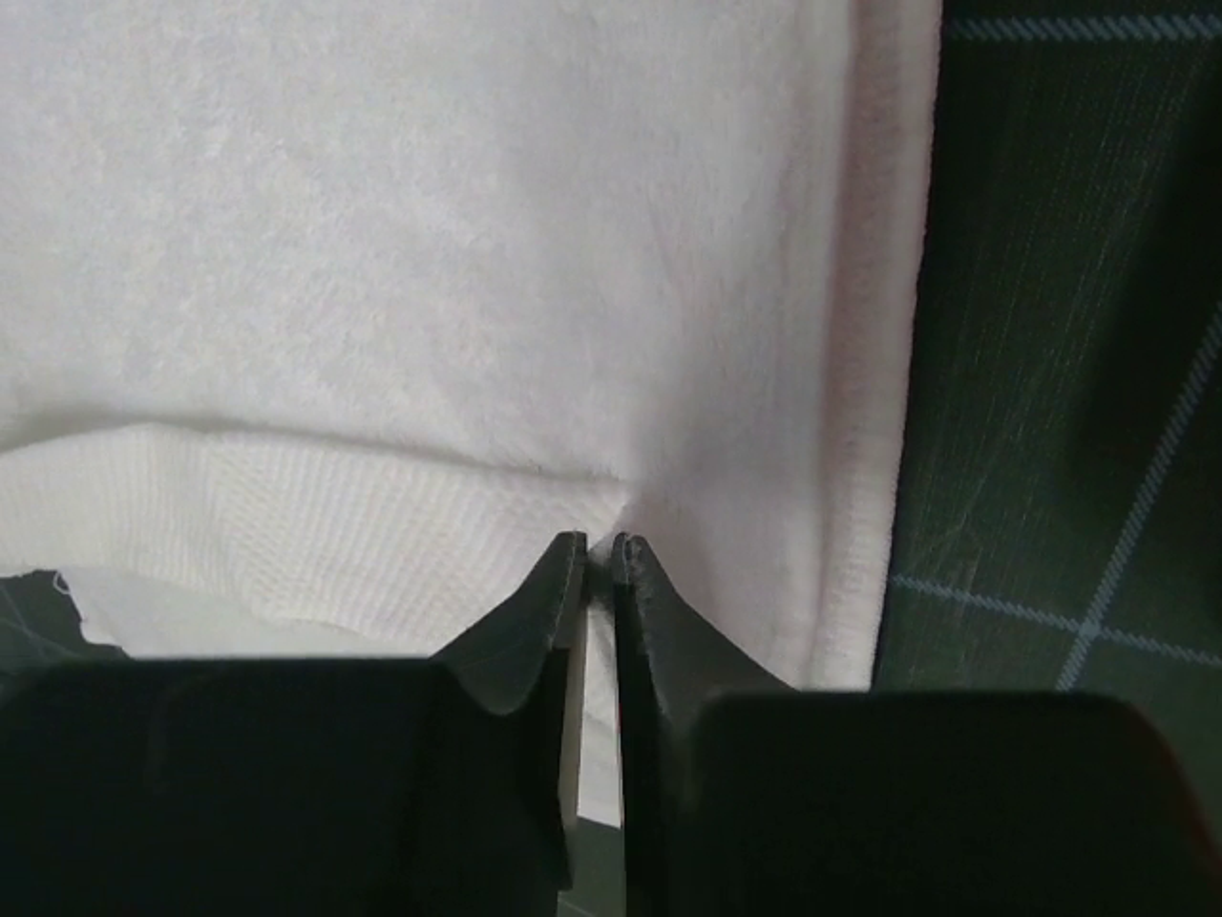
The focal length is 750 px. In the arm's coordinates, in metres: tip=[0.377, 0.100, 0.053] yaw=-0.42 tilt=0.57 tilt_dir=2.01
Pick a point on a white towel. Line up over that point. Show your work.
White towel: at (392, 291)
Going straight down, the gripper lands at: (666, 470)
Offset right in the picture ≈ -0.075 m
Offset up in the picture ≈ 0.032 m
Picture right, in the arm's axes = (cos(yaw), sin(yaw)) = (cos(-0.42), sin(-0.42)) = (0.913, -0.408)
Picture up, in the arm's axes = (-sin(yaw), cos(yaw)) = (0.408, 0.913)
Move = offset right × picture right + offset up × picture up = -0.075 × (0.913, -0.408) + 0.032 × (0.408, 0.913) = (-0.055, 0.060) m
Goal = tip + move = (0.377, 0.100) + (-0.055, 0.060) = (0.322, 0.160) m
Distance to move = √((-0.055)² + 0.060²) = 0.081 m
Lined up before moving (within 0.02 m)? 0.081 ≥ 0.02, so no
